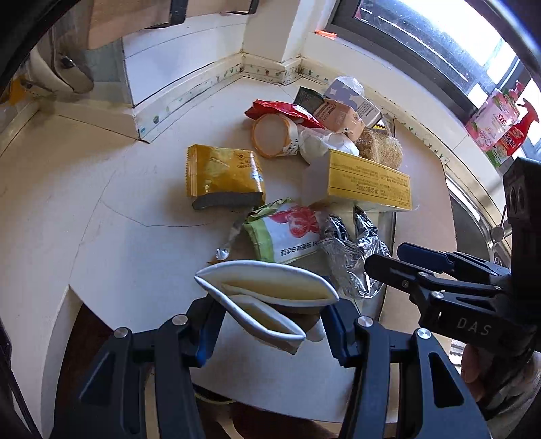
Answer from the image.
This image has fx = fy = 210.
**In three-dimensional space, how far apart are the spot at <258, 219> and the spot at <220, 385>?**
5.6 inches

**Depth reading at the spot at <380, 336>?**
2.5 inches

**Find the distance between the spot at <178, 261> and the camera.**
6.5 inches

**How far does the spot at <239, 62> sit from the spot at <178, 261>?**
14.9 inches

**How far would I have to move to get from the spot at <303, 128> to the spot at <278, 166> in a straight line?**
2.1 inches

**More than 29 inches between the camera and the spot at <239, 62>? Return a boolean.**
false

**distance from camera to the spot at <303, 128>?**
8.3 inches

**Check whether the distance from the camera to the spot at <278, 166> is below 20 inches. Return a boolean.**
true

